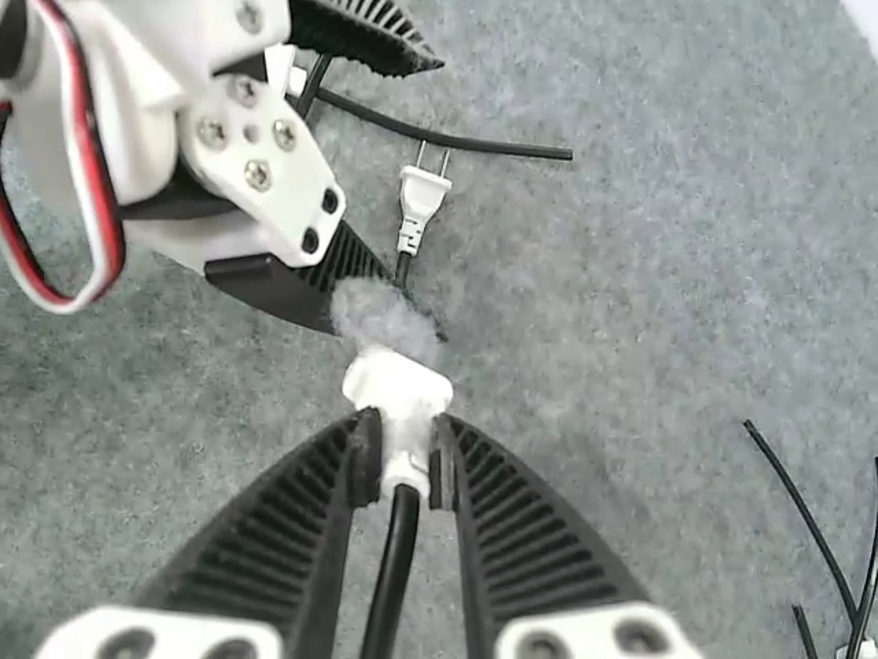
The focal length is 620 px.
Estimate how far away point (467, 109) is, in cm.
30.6
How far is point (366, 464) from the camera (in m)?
0.120
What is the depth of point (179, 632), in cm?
7.1
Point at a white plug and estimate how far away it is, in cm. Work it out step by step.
Location: (421, 195)
Edges: (401, 198), (442, 201)
Size in pixels = √((442 - 401)² + (201 - 198)²) = 41 px
Real size ≈ 1.9 cm
Distance from the camera = focal length × real size / size in pixels = 620 × 1.9 / 41 = 28.7 cm
